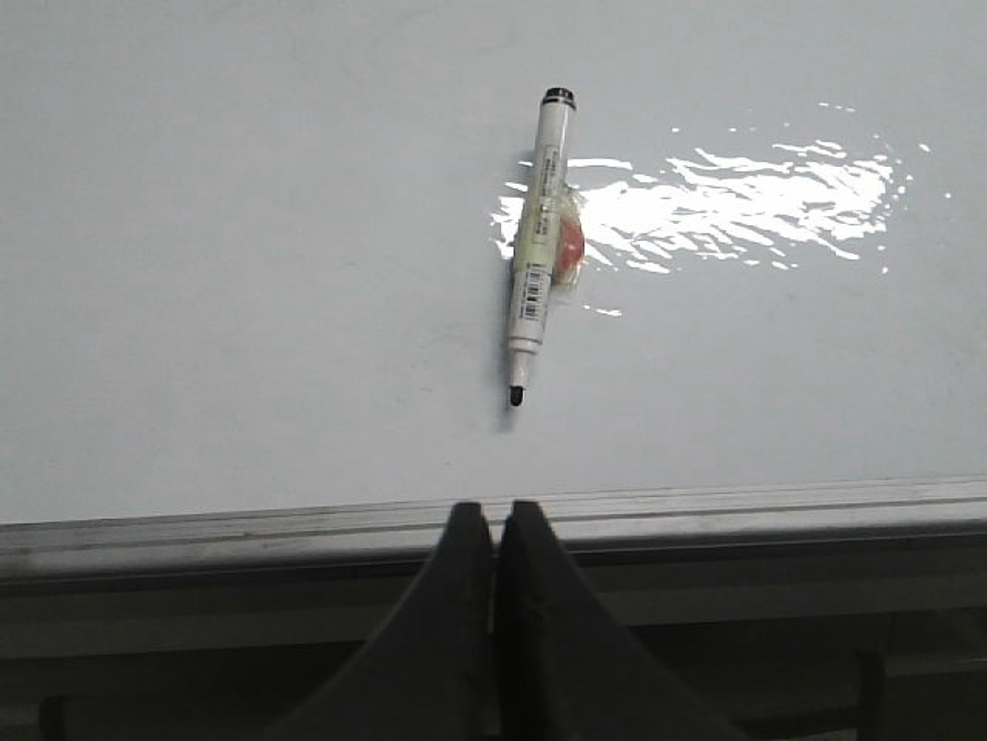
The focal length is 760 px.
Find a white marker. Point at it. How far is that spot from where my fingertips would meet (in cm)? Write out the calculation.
Where the fingertips would meet: pixel (492, 556), depth ~ 11.6 cm
White marker: pixel (535, 243), depth ~ 30.9 cm
Ahead = object depth - fingertip depth = 30.9 - 11.6 = 19.3 cm
Right of the fingertips ~ 1.7 cm
Down from the fingertips ~ -7.2 cm
Distance = sqrt(ahead**2 + right**2 + down**2) = sqrt(19.3**2 + 1.7**2 + (-7.2)**2) = 20.7 cm
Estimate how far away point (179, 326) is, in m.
0.318
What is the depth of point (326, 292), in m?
0.325
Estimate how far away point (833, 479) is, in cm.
30.6
